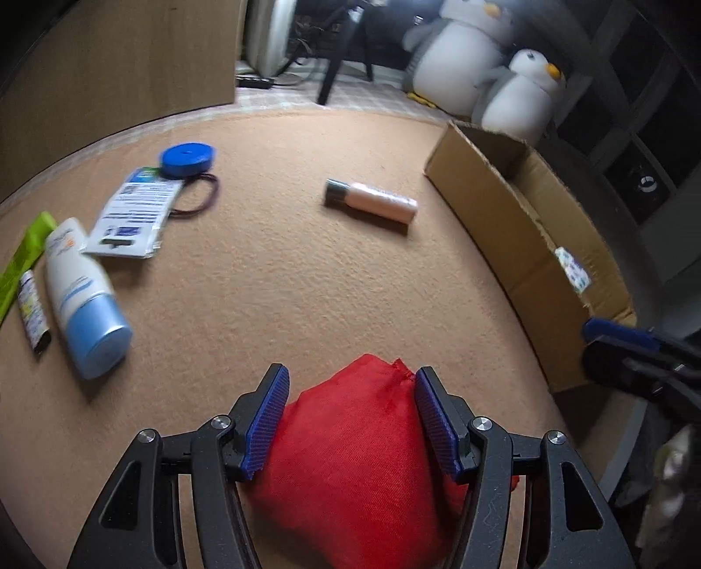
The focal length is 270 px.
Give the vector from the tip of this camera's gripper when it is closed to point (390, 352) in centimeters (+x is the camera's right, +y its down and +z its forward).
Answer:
(2.3, -0.5, 2.0)

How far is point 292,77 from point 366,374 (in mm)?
422

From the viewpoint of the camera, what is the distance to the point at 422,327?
163mm

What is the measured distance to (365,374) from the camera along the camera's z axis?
0.124 meters

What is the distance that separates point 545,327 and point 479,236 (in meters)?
0.089

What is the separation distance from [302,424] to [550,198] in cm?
34.5

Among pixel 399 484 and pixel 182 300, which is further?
pixel 182 300

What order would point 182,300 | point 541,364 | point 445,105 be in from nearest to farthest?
point 182,300, point 541,364, point 445,105

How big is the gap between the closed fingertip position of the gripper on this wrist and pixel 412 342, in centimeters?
4.7

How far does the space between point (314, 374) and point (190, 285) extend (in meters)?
0.089

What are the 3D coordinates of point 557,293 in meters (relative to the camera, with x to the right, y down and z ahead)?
(0.139, -0.005, 0.141)

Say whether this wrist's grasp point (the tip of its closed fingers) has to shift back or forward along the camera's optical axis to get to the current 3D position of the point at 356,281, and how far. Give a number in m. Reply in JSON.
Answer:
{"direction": "forward", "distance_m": 0.035}

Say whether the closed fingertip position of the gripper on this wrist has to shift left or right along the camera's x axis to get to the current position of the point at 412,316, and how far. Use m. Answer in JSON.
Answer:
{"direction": "right", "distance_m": 0.039}

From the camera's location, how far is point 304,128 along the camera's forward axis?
0.231 m

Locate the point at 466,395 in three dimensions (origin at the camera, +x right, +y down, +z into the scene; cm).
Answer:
(7.3, 5.9, 15.0)

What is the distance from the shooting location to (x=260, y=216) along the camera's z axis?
0.170m

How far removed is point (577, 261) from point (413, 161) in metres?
0.224

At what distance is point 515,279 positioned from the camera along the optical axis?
6.87 inches

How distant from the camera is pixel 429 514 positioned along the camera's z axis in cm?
7.9

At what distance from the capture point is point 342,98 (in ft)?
0.957

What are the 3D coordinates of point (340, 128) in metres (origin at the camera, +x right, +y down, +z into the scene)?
(-0.011, -0.185, 0.245)

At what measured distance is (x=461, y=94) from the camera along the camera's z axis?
1.008 feet

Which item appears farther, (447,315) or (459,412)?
(447,315)

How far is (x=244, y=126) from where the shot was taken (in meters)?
0.214

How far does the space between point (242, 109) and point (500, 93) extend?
34.9 cm

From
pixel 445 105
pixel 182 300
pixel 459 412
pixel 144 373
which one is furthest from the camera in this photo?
pixel 445 105

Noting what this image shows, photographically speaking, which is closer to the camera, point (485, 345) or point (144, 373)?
point (144, 373)
